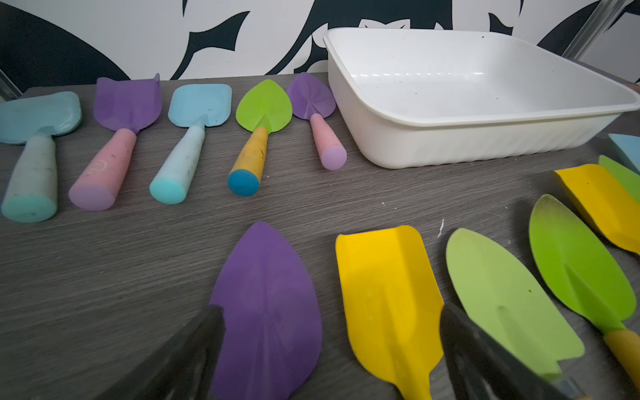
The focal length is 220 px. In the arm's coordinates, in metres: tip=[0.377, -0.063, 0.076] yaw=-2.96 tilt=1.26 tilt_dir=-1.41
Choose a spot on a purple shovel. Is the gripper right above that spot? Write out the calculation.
Purple shovel: pixel (263, 289)
Spot straight below the gripper: (320, 352)
Offset right in the picture ≈ -0.040 m
Offset up in the picture ≈ 0.032 m
Picture right, in the arm's axes = (cos(yaw), sin(yaw)) = (cos(-2.96), sin(-2.96)) = (-0.984, -0.181)
Picture up, in the arm's axes = (-sin(yaw), cos(yaw)) = (0.181, -0.984)
Move = offset right × picture right + offset up × picture up = -0.040 × (-0.984, -0.181) + 0.032 × (0.181, -0.984) = (0.045, -0.024) m
Target = tip + move = (0.377, -0.063) + (0.045, -0.024) = (0.422, -0.087) m
Length of the move = √(0.045² + (-0.024)²) = 0.051 m
Lined up (within 0.02 m)? 0.051 ≥ 0.02, so no
